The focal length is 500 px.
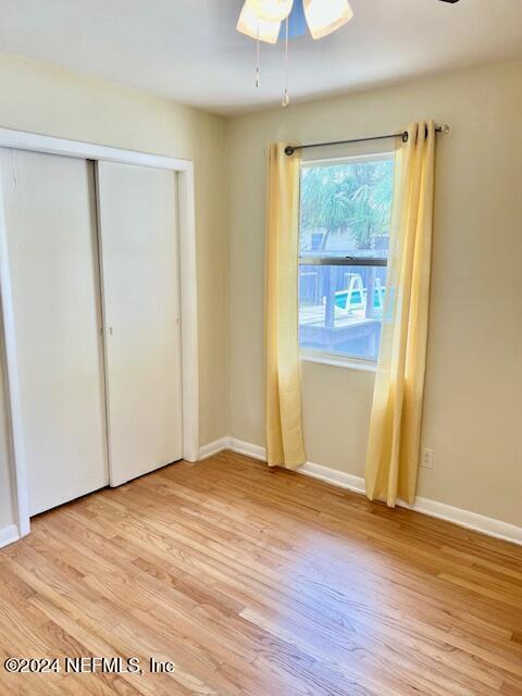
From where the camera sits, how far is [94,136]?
2830 mm

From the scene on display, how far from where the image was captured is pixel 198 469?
3.62 metres

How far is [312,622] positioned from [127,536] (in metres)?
1.14

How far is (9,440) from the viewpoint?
262cm

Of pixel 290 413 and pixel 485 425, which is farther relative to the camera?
pixel 290 413

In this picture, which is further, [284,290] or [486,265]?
[284,290]

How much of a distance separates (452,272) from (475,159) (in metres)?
0.59

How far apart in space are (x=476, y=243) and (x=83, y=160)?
2225 mm

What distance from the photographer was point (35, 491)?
113 inches

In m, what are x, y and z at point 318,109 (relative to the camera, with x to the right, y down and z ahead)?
(0.35, -1.48, 3.14)

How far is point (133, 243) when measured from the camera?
3.18m

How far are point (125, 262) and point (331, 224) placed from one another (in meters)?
1.32

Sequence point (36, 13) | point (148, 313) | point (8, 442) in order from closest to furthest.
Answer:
point (36, 13)
point (8, 442)
point (148, 313)

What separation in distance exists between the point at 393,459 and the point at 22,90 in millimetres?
2783

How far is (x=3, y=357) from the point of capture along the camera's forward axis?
2545 millimetres

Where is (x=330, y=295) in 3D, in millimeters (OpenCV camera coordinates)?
(453, -346, 3312)

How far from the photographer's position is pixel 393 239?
2.86 metres

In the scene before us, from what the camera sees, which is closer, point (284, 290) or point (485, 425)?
point (485, 425)

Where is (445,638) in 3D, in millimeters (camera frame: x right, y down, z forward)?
(745, 1176, 2041)

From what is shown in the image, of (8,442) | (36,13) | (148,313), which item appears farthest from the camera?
(148,313)

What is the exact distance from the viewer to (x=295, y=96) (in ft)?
9.91

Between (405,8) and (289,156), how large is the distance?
1379 millimetres

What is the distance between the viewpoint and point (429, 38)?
2.17 meters
